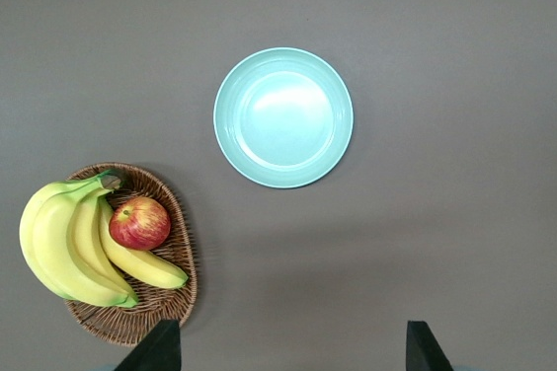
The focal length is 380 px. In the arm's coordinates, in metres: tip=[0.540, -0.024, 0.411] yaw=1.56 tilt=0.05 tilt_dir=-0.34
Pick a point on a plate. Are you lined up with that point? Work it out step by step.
Plate: at (283, 111)
Spot straight below the gripper: (317, 187)
Gap right in the image ≈ -0.047 m
Gap up in the image ≈ 0.113 m
Image right, in the arm's axes = (cos(yaw), sin(yaw)) = (cos(1.56), sin(1.56)) = (0.011, 1.000)
Image up, in the arm's axes = (-sin(yaw), cos(yaw)) = (-1.000, 0.011)
Move = gap right · image right + gap up · image up = -0.047 · (0.011, 1.000) + 0.113 · (-1.000, 0.011) = (-0.114, -0.046) m
Goal = tip + move = (0.540, -0.024) + (-0.114, -0.046) = (0.426, -0.070) m
Distance to move = √((-0.114)² + (-0.046)²) = 0.123 m
Lined up (within 0.02 m)? 0.123 ≥ 0.02, so no
